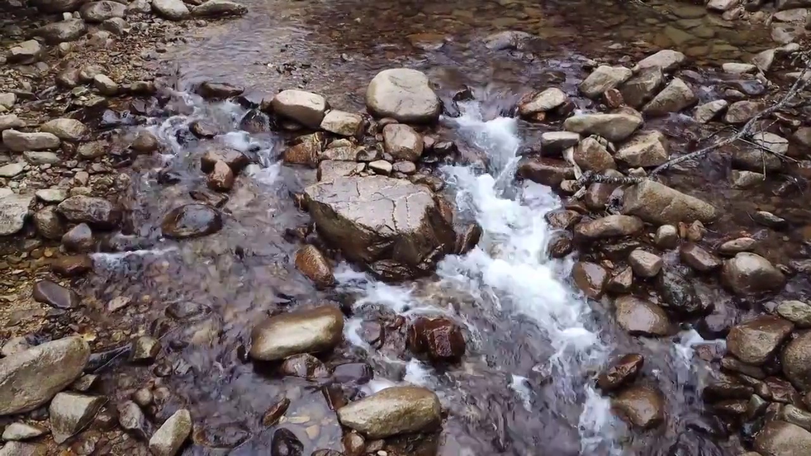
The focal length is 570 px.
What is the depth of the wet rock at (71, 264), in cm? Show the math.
Opposite edges: (51, 268), (92, 262)
True size ≈ 34.6 cm
Size in the image = √((92 − 51)² + (268 − 262)²) = 41 px
Depth = focal length × true size ÷ size in the image = 570 × 34.6 ÷ 41 = 481.0 cm
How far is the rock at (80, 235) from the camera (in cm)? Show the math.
Opposite edges: (61, 240), (94, 240)
True size ≈ 29.6 cm
Size in the image = 94 − 61 = 33 px
Depth = focal length × true size ÷ size in the image = 570 × 29.6 ÷ 33 = 511.3 cm
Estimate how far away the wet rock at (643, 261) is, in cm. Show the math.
Opposite edges: (628, 262), (662, 262)
True size ≈ 28.8 cm
Size in the image = 662 − 628 = 34 px
Depth = focal length × true size ÷ size in the image = 570 × 28.8 ÷ 34 = 482.8 cm
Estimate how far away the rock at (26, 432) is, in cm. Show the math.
Opposite edges: (3, 431), (46, 431)
True size ≈ 26.9 cm
Size in the image = 46 − 3 = 43 px
Depth = focal length × true size ÷ size in the image = 570 × 26.9 ÷ 43 = 356.6 cm
